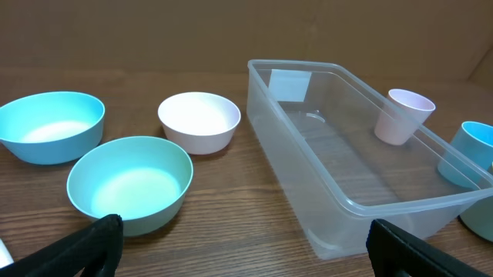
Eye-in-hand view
Query: If a tag for the gripper must sit beside it facing away from the teal cup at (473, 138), should it go on the gripper's right or left side?
Result: left
Query: Is it true that the teal cup is anywhere but the left half of the image?
Result: yes
